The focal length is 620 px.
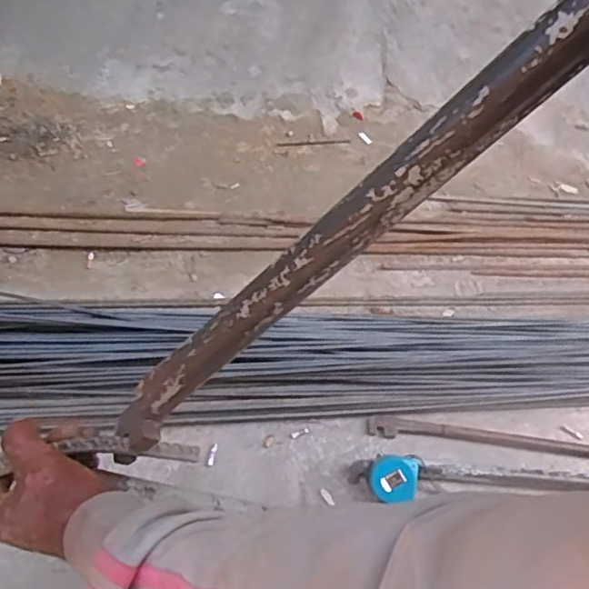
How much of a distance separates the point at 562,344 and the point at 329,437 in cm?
52.0

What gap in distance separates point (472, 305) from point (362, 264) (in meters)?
0.25

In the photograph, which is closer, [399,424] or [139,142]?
[399,424]

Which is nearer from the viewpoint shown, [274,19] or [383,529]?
[383,529]

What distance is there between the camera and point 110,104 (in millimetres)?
1592

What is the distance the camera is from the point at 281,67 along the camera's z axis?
172.5cm

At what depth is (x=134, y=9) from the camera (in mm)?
1695

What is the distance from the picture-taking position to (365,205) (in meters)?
0.32

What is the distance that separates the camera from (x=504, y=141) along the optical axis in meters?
1.68

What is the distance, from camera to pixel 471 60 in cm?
191.6

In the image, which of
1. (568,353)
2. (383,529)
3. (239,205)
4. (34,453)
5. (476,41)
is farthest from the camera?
(476,41)

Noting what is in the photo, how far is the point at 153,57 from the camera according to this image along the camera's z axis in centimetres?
166.1

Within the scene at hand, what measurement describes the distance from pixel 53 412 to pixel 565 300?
1.07m

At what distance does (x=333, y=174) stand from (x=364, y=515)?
1.33 metres

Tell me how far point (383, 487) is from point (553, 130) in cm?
129.2

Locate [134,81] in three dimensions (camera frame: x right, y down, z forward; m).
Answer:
(-0.422, -0.560, 1.620)

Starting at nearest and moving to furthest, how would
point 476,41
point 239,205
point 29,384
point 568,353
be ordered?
1. point 29,384
2. point 568,353
3. point 239,205
4. point 476,41

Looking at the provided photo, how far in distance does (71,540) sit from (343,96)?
61.54 inches

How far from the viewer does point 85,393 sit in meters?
1.06

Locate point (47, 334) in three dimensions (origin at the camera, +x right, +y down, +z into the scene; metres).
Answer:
(-0.442, 0.073, 1.105)

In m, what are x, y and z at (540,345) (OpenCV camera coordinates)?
(0.490, 0.102, 1.227)

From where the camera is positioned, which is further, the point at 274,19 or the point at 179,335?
the point at 274,19

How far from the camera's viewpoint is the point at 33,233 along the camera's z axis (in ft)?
4.24
